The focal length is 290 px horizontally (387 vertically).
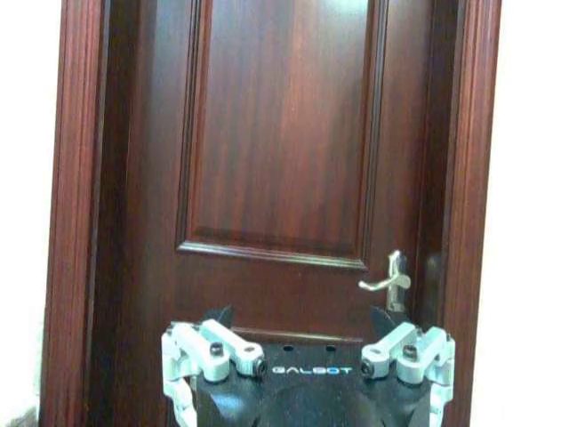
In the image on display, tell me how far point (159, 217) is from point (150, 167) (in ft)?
0.277

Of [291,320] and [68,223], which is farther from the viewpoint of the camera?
[291,320]

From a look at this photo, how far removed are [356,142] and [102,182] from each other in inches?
20.89

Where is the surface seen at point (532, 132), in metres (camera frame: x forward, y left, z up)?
(0.590, -0.506, 0.129)

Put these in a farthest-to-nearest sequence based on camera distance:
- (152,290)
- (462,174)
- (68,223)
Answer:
(152,290) → (462,174) → (68,223)

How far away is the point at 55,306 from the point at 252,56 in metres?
0.536

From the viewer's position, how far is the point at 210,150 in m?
0.640

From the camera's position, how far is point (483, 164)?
0.560m

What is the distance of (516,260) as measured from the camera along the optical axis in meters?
0.589

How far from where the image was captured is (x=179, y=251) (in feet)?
2.086

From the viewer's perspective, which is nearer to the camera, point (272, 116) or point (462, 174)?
point (462, 174)

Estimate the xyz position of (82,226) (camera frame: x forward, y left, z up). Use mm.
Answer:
(520, 378, -14)

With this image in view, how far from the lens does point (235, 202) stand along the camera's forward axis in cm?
64.4

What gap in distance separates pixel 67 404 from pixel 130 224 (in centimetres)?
27.3

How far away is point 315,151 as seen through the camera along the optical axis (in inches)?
25.82

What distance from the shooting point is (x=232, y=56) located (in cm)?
64.2

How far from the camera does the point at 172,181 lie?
2.079 feet

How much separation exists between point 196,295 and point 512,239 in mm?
678

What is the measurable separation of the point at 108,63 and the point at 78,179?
173 millimetres

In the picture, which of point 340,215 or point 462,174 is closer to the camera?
point 462,174

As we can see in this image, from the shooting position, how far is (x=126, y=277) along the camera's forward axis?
62.8 cm

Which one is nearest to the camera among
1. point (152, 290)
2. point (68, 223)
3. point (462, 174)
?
point (68, 223)

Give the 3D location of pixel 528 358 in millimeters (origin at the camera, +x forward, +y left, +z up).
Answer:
(592, -501, -223)
